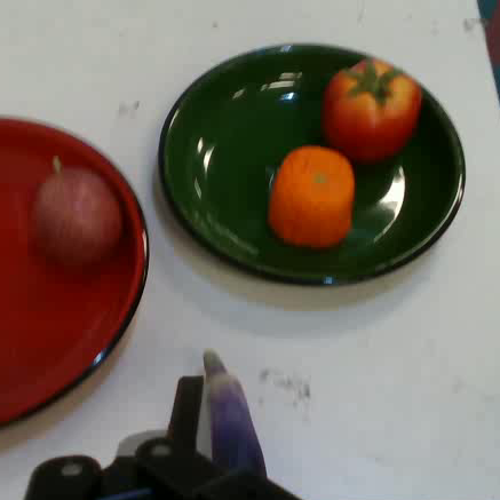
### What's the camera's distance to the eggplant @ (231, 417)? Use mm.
approx. 403mm

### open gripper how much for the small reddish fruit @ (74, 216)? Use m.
approx. 0.060m

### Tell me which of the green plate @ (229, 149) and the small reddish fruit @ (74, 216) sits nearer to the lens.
the small reddish fruit

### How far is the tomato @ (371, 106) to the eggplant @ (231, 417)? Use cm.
approx. 24.4cm

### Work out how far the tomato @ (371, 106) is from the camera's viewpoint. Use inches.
approx. 19.5in

